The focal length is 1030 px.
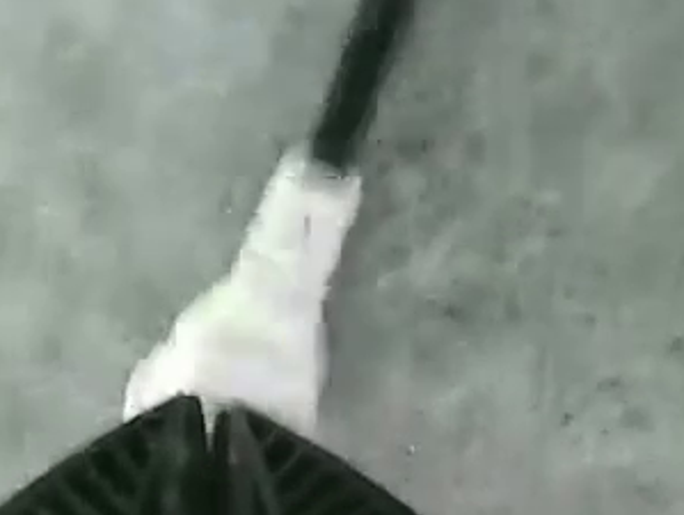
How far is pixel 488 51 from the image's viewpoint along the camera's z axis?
107 mm

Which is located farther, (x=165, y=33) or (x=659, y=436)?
(x=659, y=436)

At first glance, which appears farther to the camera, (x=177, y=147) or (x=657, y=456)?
(x=657, y=456)

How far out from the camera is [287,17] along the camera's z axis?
0.347 feet

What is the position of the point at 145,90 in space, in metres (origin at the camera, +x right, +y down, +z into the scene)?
(-0.021, -0.018, 0.111)

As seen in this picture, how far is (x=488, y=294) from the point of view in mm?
125

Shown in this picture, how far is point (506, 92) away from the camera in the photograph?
109mm

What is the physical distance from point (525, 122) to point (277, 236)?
0.101 feet

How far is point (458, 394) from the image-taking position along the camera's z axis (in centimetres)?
13.4

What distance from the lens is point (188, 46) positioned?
0.11 metres

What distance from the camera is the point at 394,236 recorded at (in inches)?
4.75

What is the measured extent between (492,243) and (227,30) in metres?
0.04

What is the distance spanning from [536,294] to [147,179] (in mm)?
48

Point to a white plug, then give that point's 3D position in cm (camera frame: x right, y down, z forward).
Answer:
[248,307], at (-1.1, 0.6, 12.3)

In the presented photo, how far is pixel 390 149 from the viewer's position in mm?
114

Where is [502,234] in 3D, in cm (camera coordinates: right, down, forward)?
(1.8, -0.3, 12.0)
